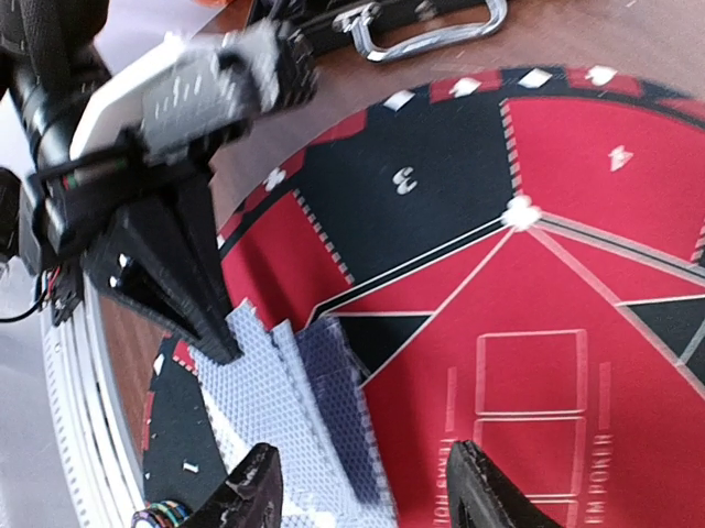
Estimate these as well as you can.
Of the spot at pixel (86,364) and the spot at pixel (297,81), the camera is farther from the spot at pixel (86,364).
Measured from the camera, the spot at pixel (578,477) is 119 mm away.
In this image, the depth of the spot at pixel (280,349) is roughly 148 mm.
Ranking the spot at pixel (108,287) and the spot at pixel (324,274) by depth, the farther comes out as the spot at pixel (324,274).
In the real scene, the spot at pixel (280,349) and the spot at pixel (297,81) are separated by 102 mm, point to point.
